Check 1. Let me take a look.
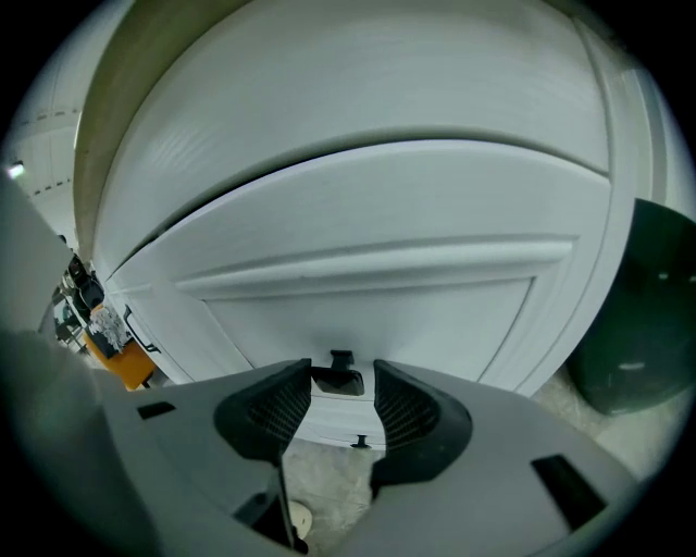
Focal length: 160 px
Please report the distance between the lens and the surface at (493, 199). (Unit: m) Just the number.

0.039

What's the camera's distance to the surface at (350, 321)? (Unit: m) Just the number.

0.088

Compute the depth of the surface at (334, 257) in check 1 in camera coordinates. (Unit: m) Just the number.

0.062

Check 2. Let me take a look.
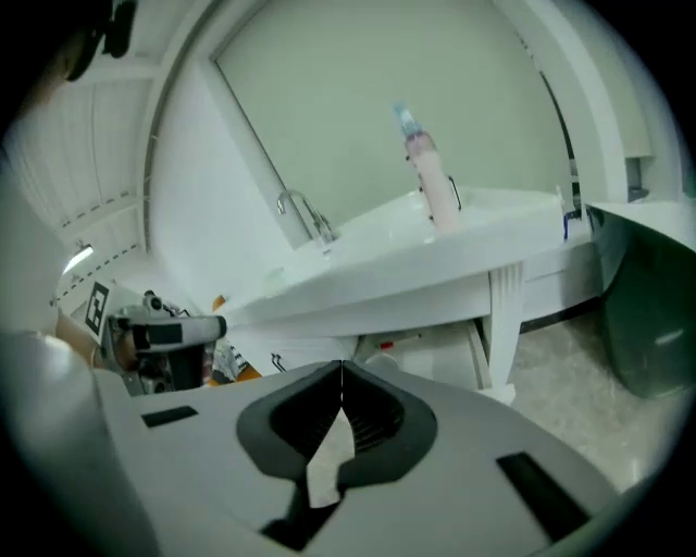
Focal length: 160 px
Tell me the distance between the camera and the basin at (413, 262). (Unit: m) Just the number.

0.156

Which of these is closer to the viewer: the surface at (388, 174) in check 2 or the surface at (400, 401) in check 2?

surface at (400, 401) in check 2

